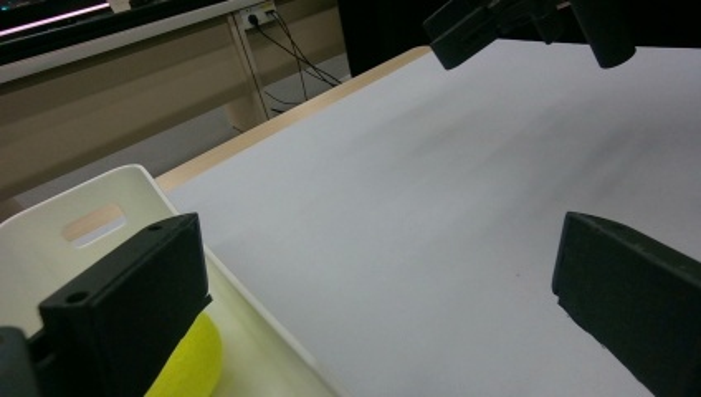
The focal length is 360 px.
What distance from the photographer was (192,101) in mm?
1454

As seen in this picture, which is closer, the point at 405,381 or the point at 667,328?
the point at 667,328

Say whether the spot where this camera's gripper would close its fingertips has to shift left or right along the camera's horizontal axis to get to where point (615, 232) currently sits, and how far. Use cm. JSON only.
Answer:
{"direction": "right", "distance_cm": 4.6}

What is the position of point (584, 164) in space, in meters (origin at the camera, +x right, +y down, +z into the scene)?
(0.221, -0.032, 0.337)

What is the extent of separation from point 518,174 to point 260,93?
4.390 ft

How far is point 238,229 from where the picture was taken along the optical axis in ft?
1.115

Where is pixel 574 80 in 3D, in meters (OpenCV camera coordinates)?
(0.308, -0.164, 0.491)

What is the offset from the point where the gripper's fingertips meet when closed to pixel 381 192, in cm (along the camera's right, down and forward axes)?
(2.0, -1.3, 23.7)

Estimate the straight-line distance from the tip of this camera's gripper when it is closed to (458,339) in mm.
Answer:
142

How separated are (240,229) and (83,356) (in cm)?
28.9

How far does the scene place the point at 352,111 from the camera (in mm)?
521

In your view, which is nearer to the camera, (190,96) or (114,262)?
(114,262)

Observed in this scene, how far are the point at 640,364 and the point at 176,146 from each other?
2.334 m

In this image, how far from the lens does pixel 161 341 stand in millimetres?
73

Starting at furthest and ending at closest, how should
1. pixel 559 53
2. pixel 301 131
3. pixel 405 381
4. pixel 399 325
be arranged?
pixel 559 53
pixel 301 131
pixel 399 325
pixel 405 381

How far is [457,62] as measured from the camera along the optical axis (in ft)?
0.811

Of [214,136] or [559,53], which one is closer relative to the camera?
[559,53]

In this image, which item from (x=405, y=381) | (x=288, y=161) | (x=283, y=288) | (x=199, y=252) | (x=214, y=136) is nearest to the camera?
(x=199, y=252)

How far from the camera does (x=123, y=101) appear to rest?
1345 millimetres

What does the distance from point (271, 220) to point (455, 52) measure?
214 mm

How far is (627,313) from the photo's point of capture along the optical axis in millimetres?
71

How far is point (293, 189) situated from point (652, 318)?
336 mm

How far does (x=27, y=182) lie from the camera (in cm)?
131.7

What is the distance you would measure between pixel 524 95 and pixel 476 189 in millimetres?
224

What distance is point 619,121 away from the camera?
38.6 centimetres

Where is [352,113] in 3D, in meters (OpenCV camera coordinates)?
(0.003, -0.122, 0.514)

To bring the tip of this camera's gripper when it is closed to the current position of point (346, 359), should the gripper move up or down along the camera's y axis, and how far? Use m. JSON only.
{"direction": "down", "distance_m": 0.091}
